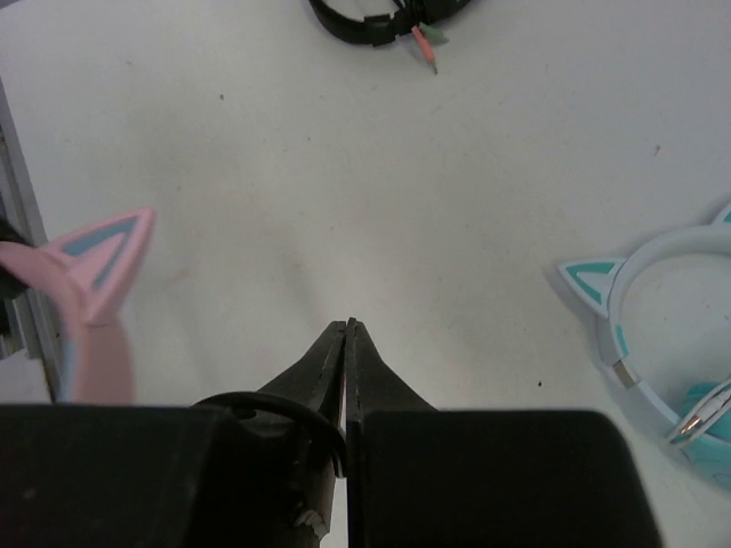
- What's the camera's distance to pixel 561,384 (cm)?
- It's 34.1 centimetres away.
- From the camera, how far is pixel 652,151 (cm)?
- The depth is 38.6 centimetres.
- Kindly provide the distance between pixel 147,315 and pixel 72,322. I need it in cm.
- About 24.7 centimetres, straight-line.
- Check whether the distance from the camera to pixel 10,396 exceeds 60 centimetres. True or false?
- false
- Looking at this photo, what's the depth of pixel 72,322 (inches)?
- About 6.2 inches.
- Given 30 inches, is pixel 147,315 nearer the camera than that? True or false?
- true
